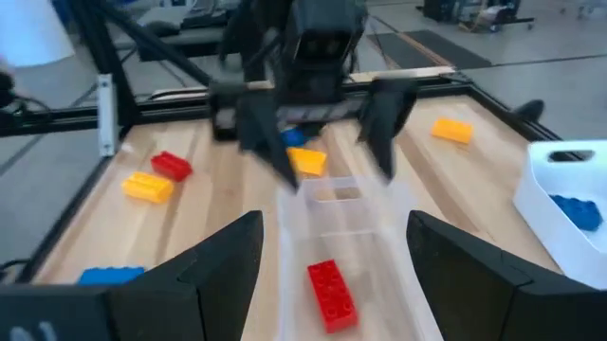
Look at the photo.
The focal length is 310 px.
[request] Which is closer to the camera if you compare the blue block at pixel (x=582, y=213) and the red block at pixel (x=334, y=298)?
[reply] Of the blue block at pixel (x=582, y=213) and the red block at pixel (x=334, y=298), the lower depth value goes to the red block.
[request] Which is closer to the camera if you compare the small yellow-orange studded plastic brick at pixel (x=450, y=129) and the yellow block at pixel (x=144, y=186)?
[reply] Of the small yellow-orange studded plastic brick at pixel (x=450, y=129) and the yellow block at pixel (x=144, y=186), the lower depth value goes to the yellow block.
[request] how wide would u say the yellow block at pixel (x=144, y=186) is
(Unit: inches)
[reply] For the yellow block at pixel (x=144, y=186), the width is 1.4 in.
[request] What's your best estimate of how long the yellow block at pixel (x=144, y=186) is (inches)?
[reply] The length of the yellow block at pixel (x=144, y=186) is about 2.9 in.
